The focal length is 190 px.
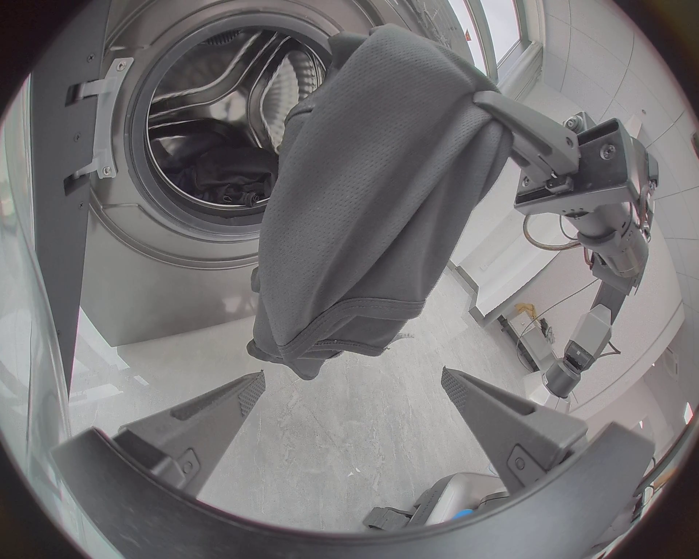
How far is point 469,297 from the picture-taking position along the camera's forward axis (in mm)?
1931

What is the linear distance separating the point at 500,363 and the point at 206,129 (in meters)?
2.202

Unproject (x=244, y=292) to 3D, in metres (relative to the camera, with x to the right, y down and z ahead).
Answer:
(-0.240, 0.032, 0.401)

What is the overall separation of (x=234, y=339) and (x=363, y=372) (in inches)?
16.27

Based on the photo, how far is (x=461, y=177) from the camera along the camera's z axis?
0.267 ft

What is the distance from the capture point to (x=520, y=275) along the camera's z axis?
128.2cm

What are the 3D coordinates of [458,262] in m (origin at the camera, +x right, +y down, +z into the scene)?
(1.412, -0.197, 2.219)

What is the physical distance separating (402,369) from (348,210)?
759 mm

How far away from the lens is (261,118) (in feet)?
1.150

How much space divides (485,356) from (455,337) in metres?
0.407

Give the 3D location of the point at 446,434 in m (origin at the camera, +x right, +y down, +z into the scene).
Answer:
(0.381, 0.613, 0.555)

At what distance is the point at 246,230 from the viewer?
290 mm

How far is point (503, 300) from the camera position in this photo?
1.408 m

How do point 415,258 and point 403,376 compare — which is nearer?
point 415,258

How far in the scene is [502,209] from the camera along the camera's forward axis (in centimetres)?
177.1

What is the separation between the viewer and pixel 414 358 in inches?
30.40

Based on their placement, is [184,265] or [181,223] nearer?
[181,223]

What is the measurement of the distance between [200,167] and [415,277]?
434 mm

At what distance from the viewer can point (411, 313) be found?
4.86 inches

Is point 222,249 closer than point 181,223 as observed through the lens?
No

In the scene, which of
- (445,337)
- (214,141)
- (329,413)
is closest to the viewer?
(214,141)

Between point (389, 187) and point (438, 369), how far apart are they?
963mm

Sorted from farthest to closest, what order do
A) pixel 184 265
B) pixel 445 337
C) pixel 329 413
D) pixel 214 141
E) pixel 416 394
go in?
pixel 445 337 > pixel 416 394 > pixel 329 413 > pixel 214 141 > pixel 184 265
